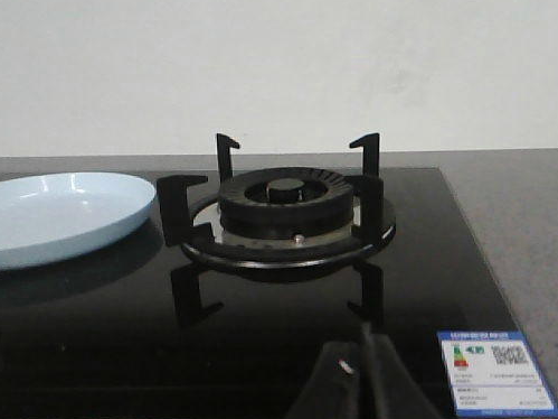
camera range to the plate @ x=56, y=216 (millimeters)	474
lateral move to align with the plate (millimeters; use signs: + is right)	-254
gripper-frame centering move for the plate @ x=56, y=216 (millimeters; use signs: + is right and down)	[-254, 84]
